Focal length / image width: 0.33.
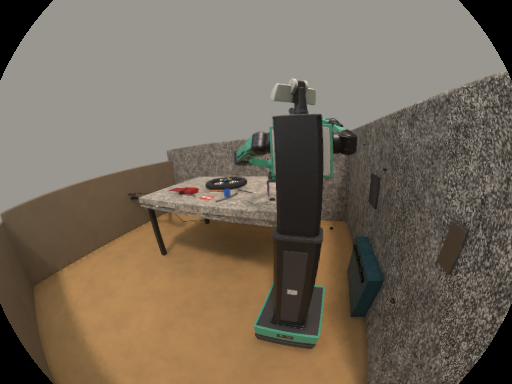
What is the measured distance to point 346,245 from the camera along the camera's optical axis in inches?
72.49

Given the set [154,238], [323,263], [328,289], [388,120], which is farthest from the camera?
[154,238]

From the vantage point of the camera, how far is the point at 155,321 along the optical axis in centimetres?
90.4

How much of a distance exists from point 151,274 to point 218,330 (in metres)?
1.050

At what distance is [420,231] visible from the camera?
47.4cm

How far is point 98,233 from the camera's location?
180.4cm

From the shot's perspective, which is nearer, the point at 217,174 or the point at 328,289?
the point at 328,289

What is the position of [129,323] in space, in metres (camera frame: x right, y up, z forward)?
(-1.053, -1.095, 0.803)

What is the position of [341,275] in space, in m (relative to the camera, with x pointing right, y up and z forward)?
(0.843, -0.823, 1.370)

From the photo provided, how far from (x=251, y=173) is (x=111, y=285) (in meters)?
2.623

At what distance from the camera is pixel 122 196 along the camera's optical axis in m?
2.289

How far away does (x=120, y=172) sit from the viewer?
87.71 inches

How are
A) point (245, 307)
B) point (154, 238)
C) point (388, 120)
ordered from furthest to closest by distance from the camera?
point (154, 238)
point (245, 307)
point (388, 120)

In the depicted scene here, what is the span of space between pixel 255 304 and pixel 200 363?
67.1 centimetres

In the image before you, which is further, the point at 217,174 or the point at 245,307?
the point at 217,174

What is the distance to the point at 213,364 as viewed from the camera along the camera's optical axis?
0.636m

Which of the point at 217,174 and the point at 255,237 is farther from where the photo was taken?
the point at 217,174

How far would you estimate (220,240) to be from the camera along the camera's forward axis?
7.308 ft

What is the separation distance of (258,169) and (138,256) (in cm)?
227.0

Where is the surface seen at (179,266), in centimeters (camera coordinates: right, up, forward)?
(-87.3, -85.1, 165.6)

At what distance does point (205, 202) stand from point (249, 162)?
533mm

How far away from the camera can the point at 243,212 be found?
1.123m

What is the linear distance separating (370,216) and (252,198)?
1.062 meters
